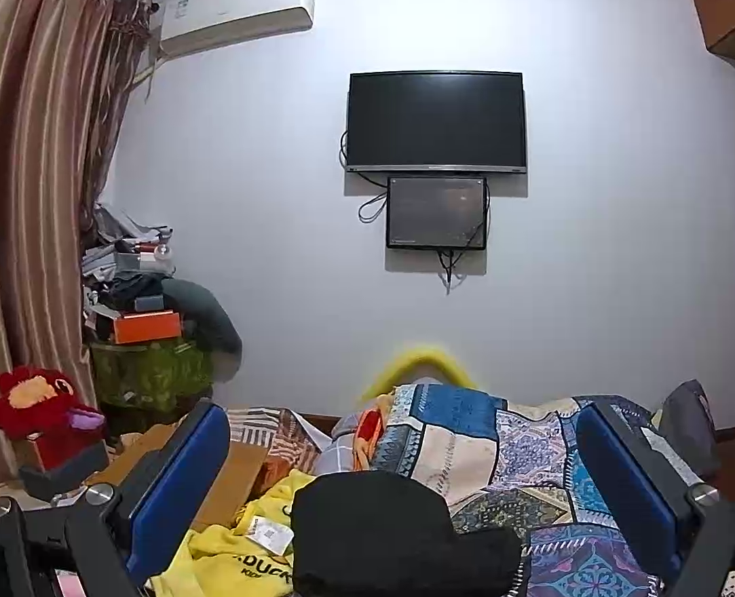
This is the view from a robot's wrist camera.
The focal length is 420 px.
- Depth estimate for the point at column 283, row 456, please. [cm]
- Estimated at 106.8cm.
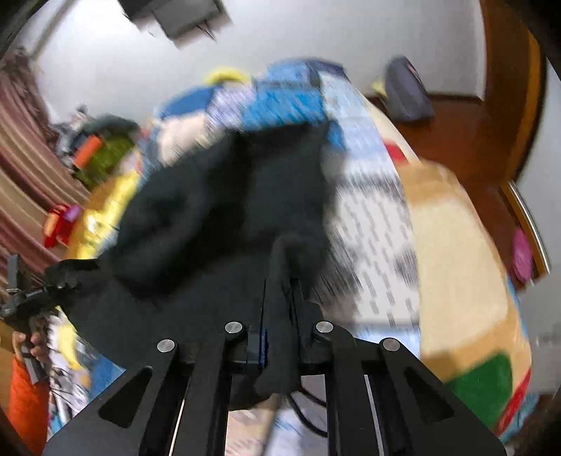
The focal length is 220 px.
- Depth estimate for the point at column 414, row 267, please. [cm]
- Estimated at 20.1cm.
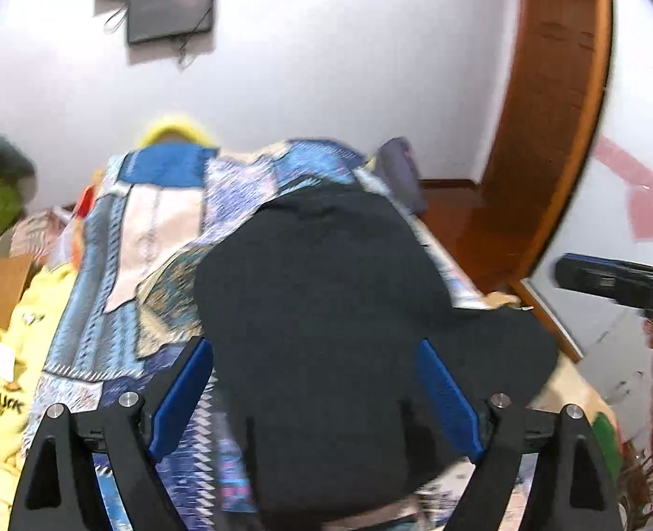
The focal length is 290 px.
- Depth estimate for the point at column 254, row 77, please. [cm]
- Estimated at 110.0cm.
